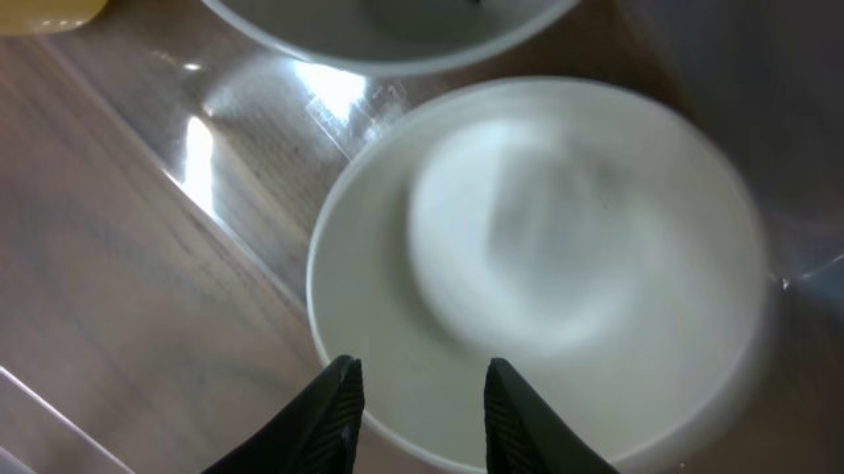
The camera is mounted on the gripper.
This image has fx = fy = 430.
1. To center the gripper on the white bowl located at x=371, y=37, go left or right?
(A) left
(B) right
(A)
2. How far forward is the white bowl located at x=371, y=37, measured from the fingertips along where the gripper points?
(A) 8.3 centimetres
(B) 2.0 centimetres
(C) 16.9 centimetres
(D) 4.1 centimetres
(A)
